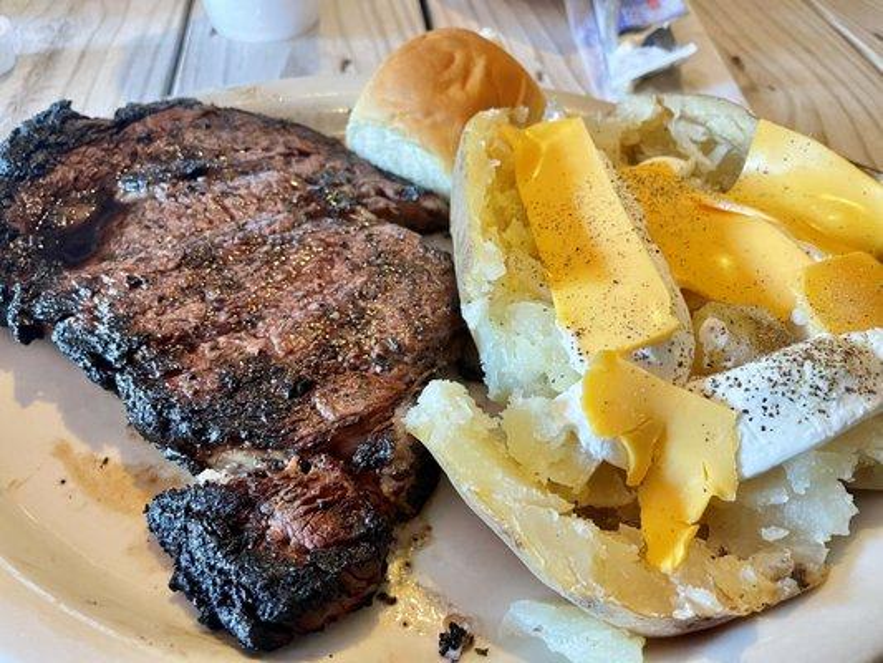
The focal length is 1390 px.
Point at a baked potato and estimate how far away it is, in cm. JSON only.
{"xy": [545, 450], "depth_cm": 31.1}
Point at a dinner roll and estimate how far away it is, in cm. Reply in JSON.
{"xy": [434, 103], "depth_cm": 40.1}
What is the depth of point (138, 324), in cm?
33.4
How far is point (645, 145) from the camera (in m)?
0.41
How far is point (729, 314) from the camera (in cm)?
34.3
